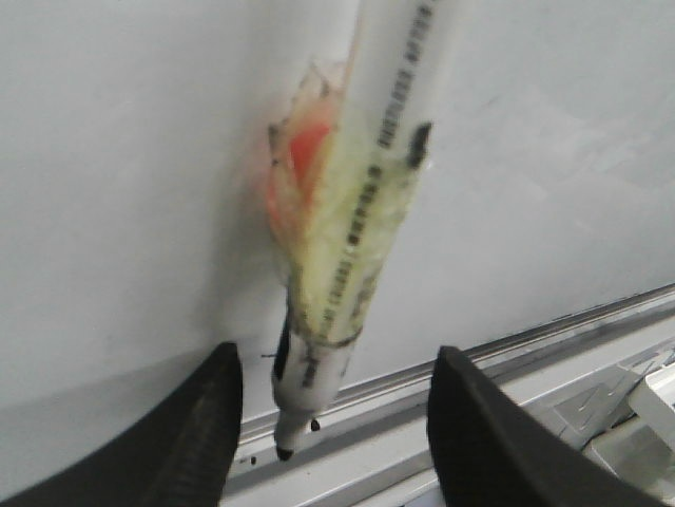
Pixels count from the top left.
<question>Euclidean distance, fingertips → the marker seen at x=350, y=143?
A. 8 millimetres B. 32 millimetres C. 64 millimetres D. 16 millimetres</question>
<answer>C</answer>
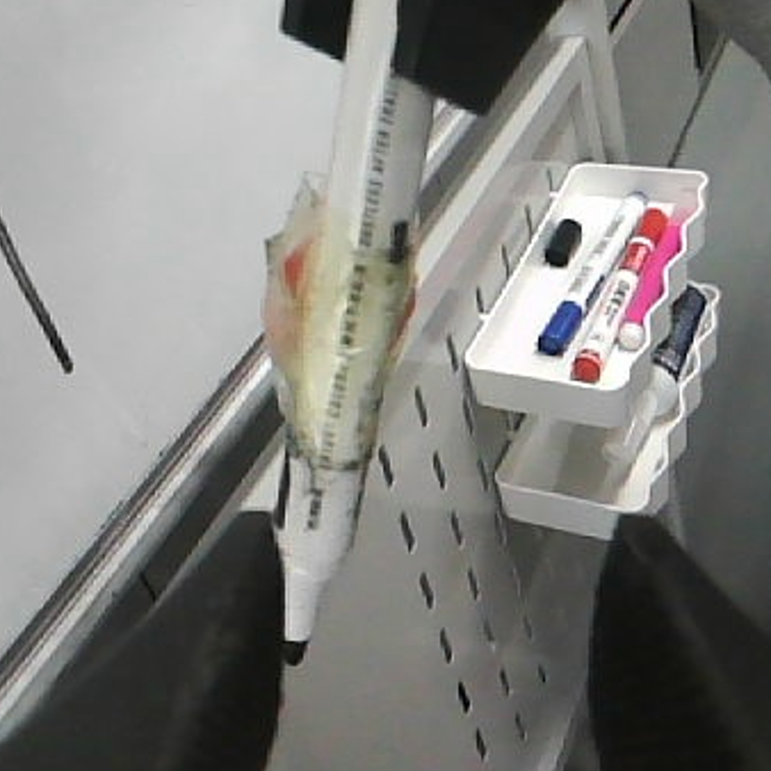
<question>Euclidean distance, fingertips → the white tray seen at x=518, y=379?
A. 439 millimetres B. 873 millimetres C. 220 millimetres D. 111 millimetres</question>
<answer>A</answer>
